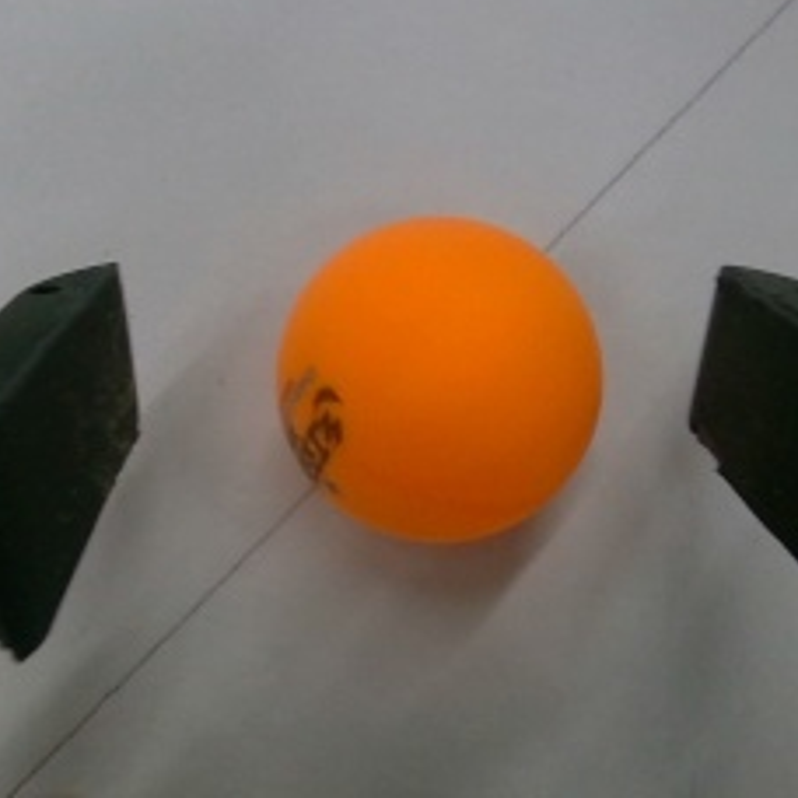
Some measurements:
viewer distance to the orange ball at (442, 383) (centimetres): 7.6
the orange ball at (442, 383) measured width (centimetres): 3.5
